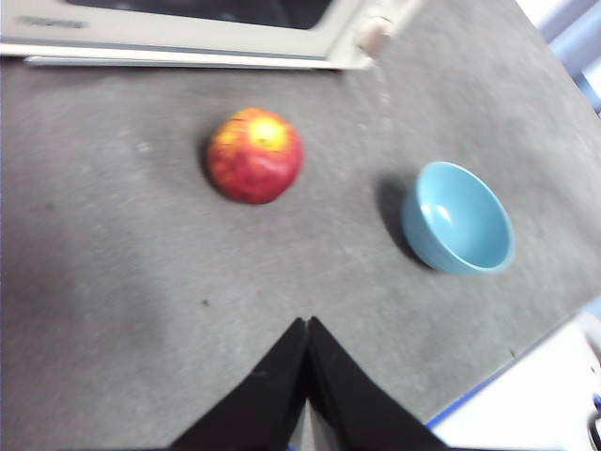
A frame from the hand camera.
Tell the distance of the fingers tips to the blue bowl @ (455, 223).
0.397 metres
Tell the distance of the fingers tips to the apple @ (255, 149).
0.220 metres
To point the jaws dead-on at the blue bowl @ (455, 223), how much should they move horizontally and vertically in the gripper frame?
right 0.166 metres / down 0.095 metres
